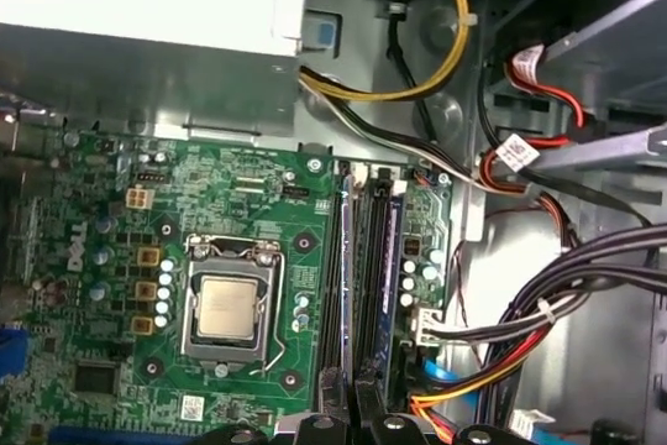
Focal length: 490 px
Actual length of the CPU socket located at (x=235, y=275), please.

~71 mm.

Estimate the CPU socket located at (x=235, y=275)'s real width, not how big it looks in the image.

~49 mm.

